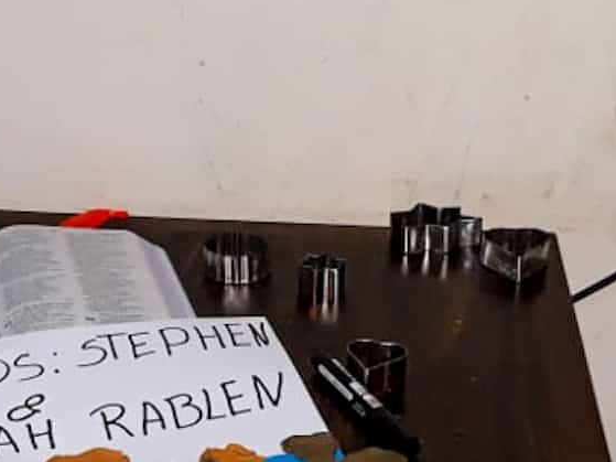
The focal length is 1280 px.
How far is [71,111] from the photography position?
3.96 feet

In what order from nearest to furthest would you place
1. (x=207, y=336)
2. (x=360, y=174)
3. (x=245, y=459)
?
(x=245, y=459) < (x=207, y=336) < (x=360, y=174)

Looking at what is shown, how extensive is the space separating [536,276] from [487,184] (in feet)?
0.78

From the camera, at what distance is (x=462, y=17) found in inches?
45.3

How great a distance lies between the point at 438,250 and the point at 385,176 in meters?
0.20

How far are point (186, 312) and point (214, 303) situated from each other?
3cm

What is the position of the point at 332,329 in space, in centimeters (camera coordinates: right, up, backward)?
(2, -7, -88)

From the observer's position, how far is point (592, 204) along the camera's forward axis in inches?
47.4

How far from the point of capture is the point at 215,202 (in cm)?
123

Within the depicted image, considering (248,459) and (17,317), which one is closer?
(248,459)

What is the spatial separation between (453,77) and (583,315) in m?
0.27

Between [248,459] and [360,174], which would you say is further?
[360,174]

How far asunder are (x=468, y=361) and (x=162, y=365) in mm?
201

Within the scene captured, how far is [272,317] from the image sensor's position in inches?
35.1

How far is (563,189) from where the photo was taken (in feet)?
3.94

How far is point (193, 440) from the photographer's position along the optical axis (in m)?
0.71

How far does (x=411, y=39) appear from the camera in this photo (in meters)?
1.16

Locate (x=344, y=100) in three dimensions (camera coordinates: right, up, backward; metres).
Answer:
(0.03, 0.12, -1.19)

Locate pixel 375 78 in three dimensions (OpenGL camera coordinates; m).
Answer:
(0.06, 0.14, -1.18)

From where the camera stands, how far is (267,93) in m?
1.19

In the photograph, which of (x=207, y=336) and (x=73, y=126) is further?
(x=73, y=126)

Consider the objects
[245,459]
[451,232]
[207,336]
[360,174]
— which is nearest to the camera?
[245,459]

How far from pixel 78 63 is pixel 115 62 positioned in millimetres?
33
